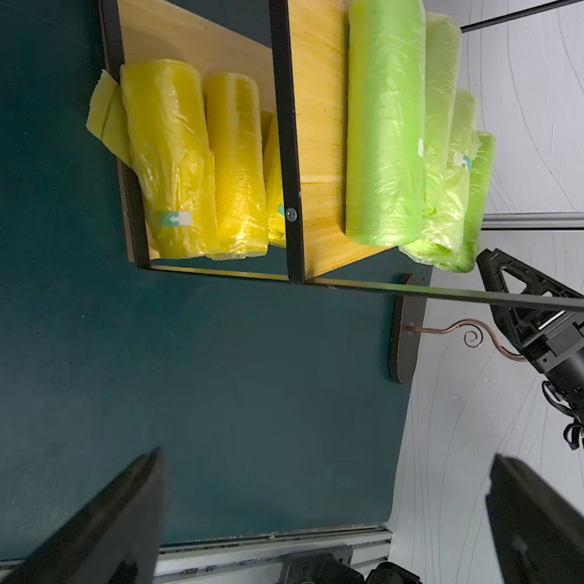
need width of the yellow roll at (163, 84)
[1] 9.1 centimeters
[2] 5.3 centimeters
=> [2] 5.3 centimeters
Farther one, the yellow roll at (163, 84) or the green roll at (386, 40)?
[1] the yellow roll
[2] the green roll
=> [1] the yellow roll
